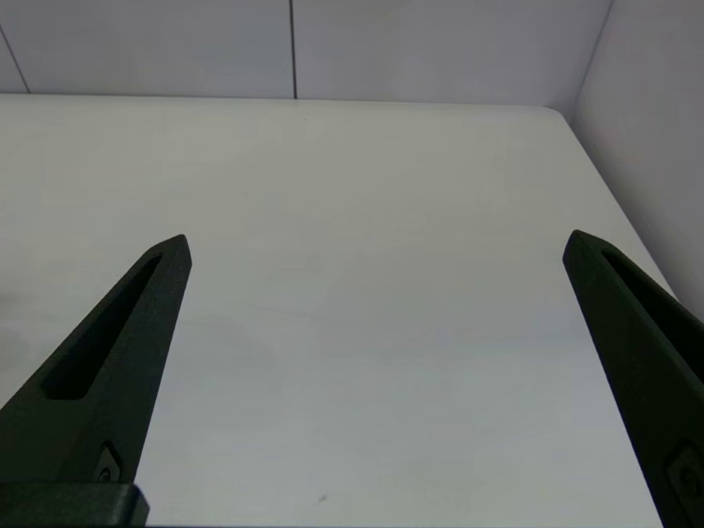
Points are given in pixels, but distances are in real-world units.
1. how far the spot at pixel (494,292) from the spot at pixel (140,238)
Somewhere around 33.9 centimeters.
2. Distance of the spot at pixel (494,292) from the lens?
Close to 42.7 centimeters.
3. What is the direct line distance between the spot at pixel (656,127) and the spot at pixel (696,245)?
Looks like 14.0 centimeters.
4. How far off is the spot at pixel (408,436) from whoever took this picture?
32.3 centimeters or so.
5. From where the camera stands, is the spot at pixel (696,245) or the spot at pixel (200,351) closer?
That's the spot at pixel (200,351).
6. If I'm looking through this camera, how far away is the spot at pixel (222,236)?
47.3 centimeters.
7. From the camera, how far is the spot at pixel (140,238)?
47.0 centimeters from the camera.
